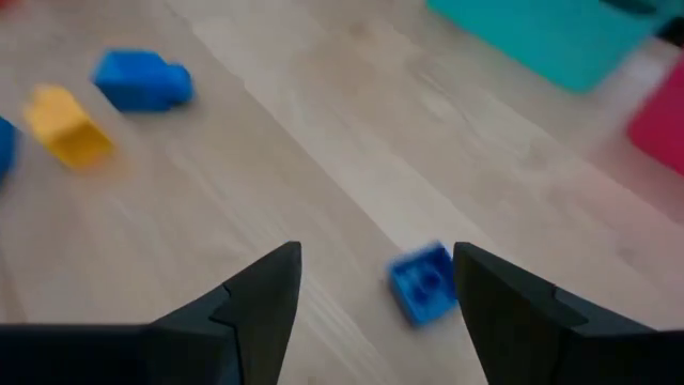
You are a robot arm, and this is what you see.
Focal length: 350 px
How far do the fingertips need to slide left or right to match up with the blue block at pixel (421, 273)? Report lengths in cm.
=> Right 2.8 centimeters.
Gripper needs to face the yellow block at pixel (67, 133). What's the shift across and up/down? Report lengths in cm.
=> Left 18.8 centimeters, up 1.5 centimeters.
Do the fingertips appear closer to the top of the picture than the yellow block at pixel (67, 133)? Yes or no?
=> No.
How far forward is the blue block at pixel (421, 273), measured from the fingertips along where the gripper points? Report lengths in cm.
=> 5.7 centimeters.
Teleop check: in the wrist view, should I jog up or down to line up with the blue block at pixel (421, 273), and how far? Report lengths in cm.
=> Down 4.5 centimeters.
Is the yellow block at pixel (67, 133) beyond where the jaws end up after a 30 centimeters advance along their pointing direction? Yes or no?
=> No.
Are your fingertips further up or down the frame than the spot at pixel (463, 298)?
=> Up.
